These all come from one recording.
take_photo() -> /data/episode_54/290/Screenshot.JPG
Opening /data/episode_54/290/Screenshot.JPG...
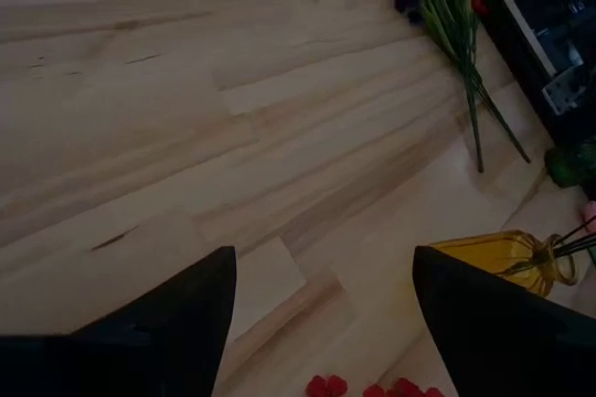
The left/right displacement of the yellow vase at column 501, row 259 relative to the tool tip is 5.8 inches right.
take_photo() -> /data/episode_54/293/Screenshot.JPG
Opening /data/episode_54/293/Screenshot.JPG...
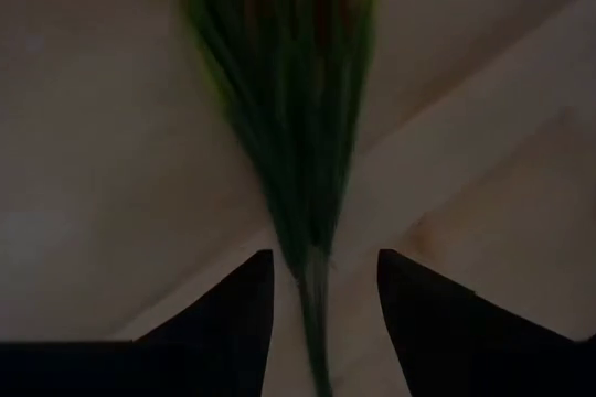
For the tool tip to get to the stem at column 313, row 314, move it 0.0 inches left, 2.1 inches down and 1.8 inches forward.
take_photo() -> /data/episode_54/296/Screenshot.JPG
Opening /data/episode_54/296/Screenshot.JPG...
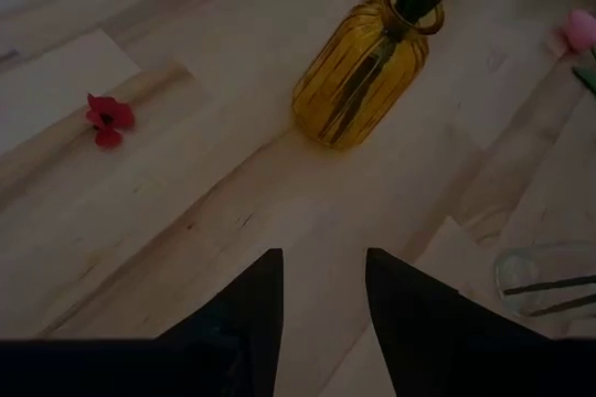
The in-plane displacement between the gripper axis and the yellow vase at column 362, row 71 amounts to 1.2 inches right and 2.2 inches up.
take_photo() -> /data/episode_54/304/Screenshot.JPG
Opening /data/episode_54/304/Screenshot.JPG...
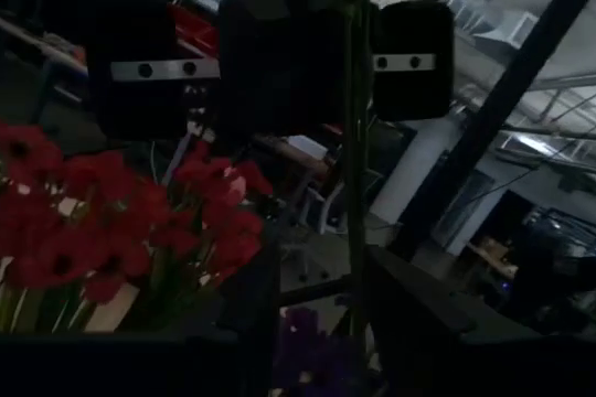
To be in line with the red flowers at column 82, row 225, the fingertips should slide 4.6 inches left.
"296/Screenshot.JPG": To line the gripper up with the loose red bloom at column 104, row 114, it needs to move 5.1 inches left.
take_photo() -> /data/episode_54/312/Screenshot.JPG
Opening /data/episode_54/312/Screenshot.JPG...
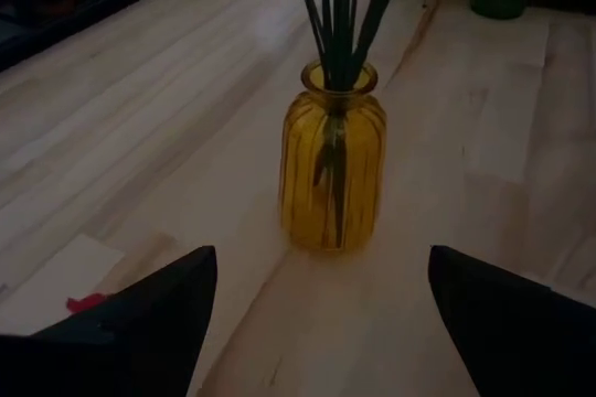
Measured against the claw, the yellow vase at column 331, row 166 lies right.
